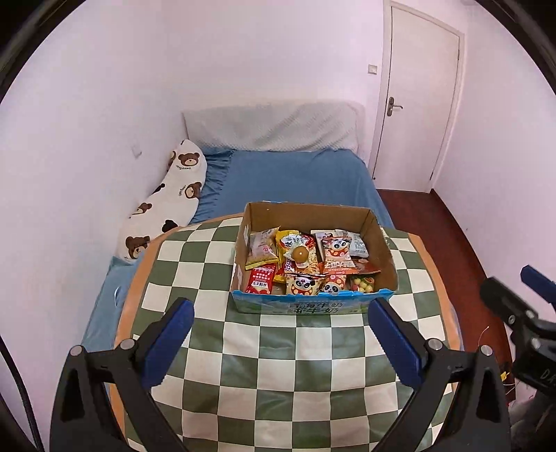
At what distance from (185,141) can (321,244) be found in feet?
4.633

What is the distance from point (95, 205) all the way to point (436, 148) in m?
2.708

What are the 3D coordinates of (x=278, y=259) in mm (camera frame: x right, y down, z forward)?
(-1, 61, 485)

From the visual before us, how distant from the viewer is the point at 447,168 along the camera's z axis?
5.316 ft

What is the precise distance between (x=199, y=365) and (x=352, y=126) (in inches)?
70.27

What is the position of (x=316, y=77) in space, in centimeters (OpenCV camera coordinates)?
(28.1, -117.1, 129.5)

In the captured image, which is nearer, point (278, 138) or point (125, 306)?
point (125, 306)

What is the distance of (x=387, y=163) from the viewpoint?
5.992ft

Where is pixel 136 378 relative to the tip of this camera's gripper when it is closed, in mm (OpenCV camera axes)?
(-48, 14, -83)

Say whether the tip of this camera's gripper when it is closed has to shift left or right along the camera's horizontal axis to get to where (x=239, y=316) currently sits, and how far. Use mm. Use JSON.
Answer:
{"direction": "left", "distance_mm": 85}

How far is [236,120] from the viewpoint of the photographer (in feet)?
4.980

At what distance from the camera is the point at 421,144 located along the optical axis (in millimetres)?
1605

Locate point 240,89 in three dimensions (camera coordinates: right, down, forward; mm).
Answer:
(-292, -1106, 1377)

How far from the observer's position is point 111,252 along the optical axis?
2.795 feet

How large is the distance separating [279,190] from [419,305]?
1041 millimetres

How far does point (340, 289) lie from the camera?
0.439 meters

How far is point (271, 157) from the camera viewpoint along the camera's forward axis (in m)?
1.573

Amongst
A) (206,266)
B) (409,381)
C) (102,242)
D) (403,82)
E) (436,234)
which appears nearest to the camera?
(409,381)

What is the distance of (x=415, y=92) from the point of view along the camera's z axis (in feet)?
4.081

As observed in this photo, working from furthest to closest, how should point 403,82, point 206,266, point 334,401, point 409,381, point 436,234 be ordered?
point 436,234, point 403,82, point 206,266, point 334,401, point 409,381

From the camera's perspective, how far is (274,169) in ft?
4.789

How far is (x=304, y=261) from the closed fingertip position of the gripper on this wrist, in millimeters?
356

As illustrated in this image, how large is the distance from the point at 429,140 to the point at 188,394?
94.30 inches

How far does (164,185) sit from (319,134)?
1219mm

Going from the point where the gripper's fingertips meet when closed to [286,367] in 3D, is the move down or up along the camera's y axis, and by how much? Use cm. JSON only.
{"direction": "down", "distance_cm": 24.2}

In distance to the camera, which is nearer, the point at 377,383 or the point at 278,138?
the point at 377,383

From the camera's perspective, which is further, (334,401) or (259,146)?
(259,146)
